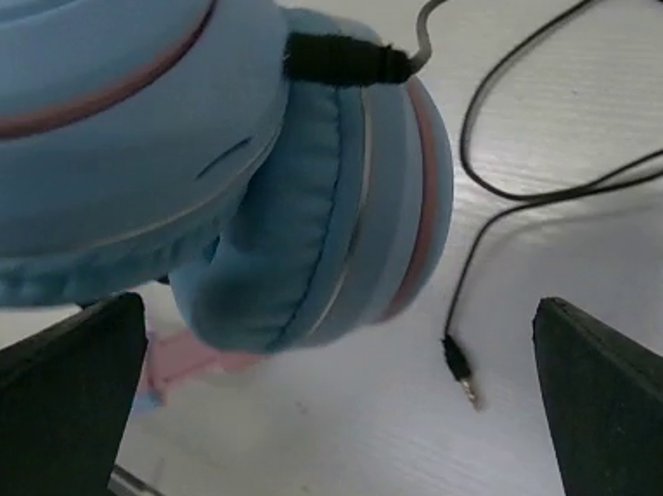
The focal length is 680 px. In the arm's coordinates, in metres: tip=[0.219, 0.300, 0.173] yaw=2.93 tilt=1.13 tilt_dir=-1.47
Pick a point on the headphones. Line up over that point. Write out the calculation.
Headphones: pixel (54, 109)
Spot straight below the gripper: (336, 311)
Error right in the image ~ 0.009 m, ignoring height (the point only appears left of the landing spot because of the viewpoint)
Error up in the image ~ 0.022 m
Image right, in the arm's axes = (cos(yaw), sin(yaw)) = (cos(2.93), sin(2.93)) = (-0.978, 0.210)
Image up, in the arm's axes = (-sin(yaw), cos(yaw)) = (-0.210, -0.978)
Move = error right * image right + error up * image up = 0.009 * (-0.978, 0.210) + 0.022 * (-0.210, -0.978) = (-0.013, -0.020) m
New position = tip + move = (0.219, 0.300) + (-0.013, -0.020) = (0.206, 0.280) m
Length of the move = sqrt((-0.013)**2 + (-0.020)**2) = 0.024 m
Lined up before the move (within 0.02 m)? 0.024 >= 0.02, so no
